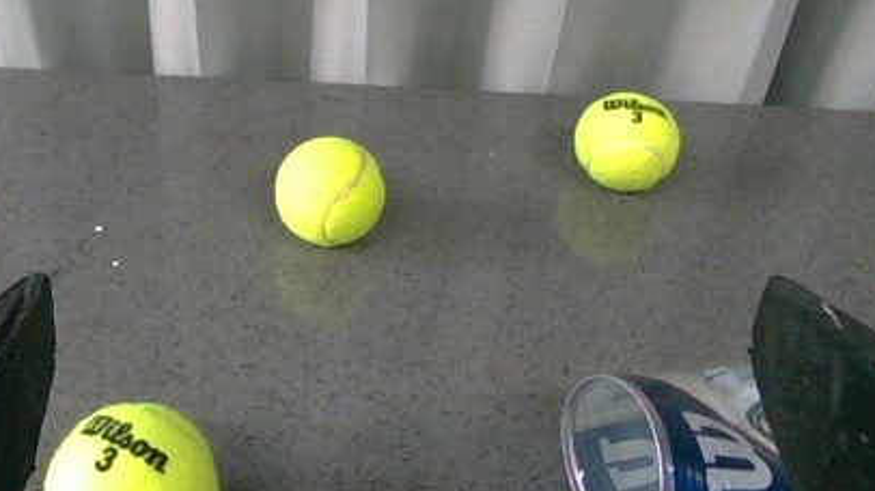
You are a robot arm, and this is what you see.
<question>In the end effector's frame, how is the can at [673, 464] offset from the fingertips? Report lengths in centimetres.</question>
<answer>Right by 12.2 cm, down by 19.3 cm, forward by 13.2 cm</answer>
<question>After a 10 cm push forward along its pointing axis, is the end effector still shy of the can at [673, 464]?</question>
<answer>Yes</answer>
